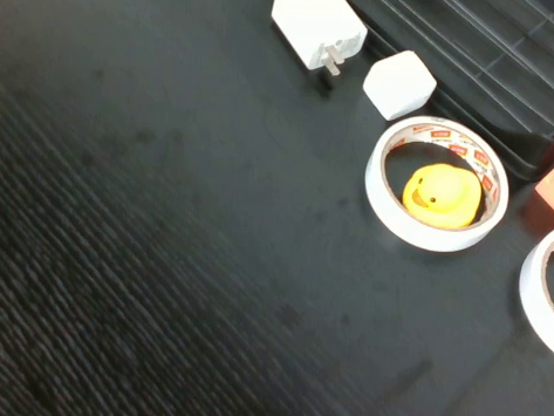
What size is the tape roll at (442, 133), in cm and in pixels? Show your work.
Real span ≈ 9.1 cm
Edge pixels: (384, 133), (485, 234)
Span in the image = √((485 − 384)² + (234 − 133)²) = 143 px
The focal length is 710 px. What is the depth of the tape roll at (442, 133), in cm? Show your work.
Distance = focal length × real span / span in the image = 710 × 9.1 / 143 = 45.2 cm
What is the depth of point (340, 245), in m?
0.432
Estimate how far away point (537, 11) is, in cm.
57.7
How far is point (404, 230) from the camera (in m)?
0.440
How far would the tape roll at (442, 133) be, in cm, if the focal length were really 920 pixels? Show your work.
Distance = focal length × real span / span in the image = 920 × 9.1 / 143 = 58.5 cm
